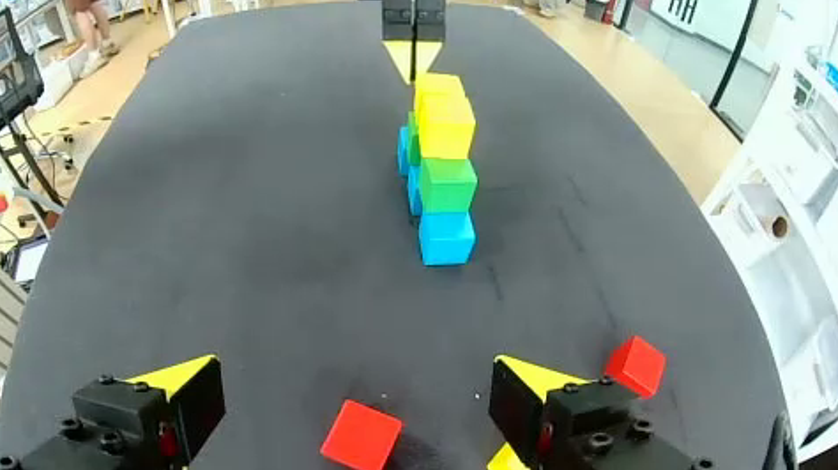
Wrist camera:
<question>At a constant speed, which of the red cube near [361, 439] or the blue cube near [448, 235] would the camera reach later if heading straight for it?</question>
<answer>the blue cube</answer>
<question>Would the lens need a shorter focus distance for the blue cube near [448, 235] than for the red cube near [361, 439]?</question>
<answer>no</answer>
